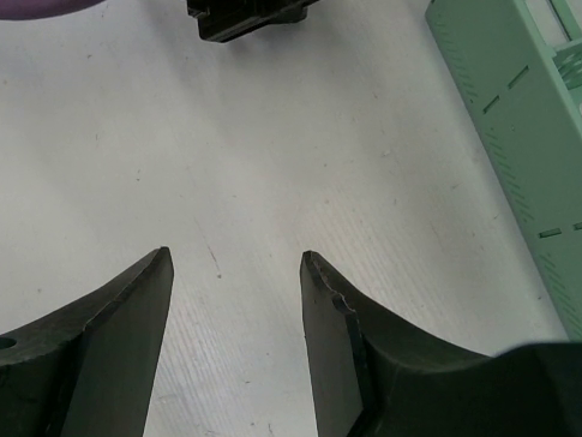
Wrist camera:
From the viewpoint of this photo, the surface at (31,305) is 298mm away.
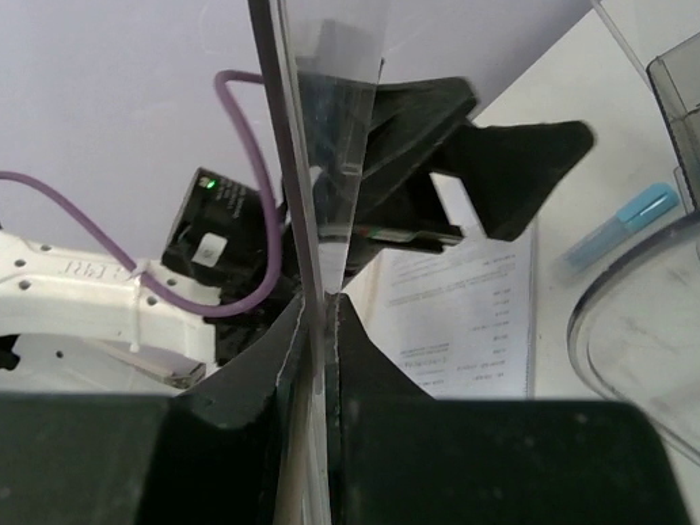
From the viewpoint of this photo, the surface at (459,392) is 500mm away.
